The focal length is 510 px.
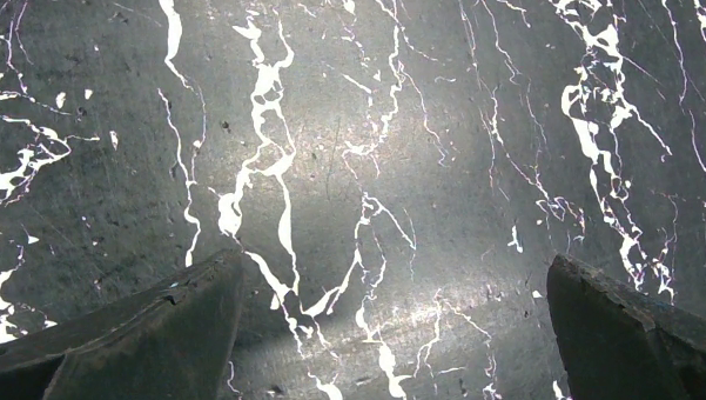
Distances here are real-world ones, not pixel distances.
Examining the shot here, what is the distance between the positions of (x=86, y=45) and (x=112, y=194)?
0.237 ft

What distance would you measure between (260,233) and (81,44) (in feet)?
0.401

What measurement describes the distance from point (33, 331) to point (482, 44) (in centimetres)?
27.3

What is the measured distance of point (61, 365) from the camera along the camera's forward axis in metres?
0.074

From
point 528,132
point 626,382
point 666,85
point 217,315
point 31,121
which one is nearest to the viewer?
point 626,382

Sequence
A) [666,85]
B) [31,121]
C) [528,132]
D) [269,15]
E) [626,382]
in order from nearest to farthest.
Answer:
1. [626,382]
2. [31,121]
3. [269,15]
4. [528,132]
5. [666,85]

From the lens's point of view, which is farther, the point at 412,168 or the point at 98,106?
the point at 412,168

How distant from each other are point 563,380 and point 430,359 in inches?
3.42

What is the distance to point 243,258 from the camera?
25.9 cm

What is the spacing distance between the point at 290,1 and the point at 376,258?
0.145m

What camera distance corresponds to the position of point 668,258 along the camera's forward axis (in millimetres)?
315

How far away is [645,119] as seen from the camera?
321 millimetres

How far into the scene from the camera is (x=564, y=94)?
0.309m

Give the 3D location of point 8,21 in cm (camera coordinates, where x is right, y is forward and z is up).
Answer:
(-15.7, 24.6, 8.1)

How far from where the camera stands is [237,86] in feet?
0.873

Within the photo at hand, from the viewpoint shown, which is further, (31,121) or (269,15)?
(269,15)

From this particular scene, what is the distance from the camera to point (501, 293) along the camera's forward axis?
0.287m

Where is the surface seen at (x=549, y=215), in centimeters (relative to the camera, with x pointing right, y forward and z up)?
(11.9, 29.8, -1.0)

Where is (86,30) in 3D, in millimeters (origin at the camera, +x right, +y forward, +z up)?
(-126, 253, 81)

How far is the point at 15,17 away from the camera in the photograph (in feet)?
0.811

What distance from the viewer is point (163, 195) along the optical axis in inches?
9.98

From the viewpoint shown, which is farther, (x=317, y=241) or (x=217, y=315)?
(x=317, y=241)

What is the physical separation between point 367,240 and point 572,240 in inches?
5.12
